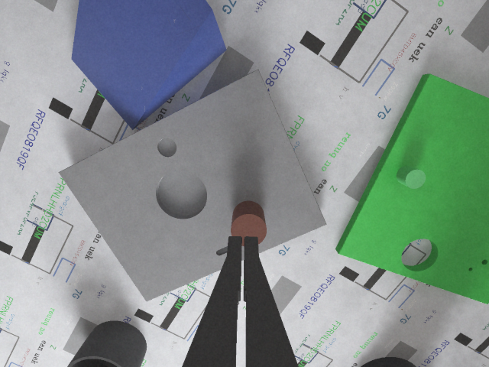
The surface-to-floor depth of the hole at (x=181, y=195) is 8 mm.
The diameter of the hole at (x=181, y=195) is 46 mm.
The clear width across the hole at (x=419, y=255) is 37 mm.
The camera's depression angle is 74 degrees.
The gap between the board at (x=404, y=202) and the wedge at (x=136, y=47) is 168 mm.
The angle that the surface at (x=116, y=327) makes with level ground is 89 degrees.
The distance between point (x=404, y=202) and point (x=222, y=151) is 179 mm.
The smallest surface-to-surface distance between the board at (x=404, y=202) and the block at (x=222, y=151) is 30 mm.
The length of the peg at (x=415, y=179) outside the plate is 16 mm.
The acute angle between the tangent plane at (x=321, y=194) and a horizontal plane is 0 degrees.
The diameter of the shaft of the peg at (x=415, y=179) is 17 mm.
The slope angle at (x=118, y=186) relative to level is 0 degrees.
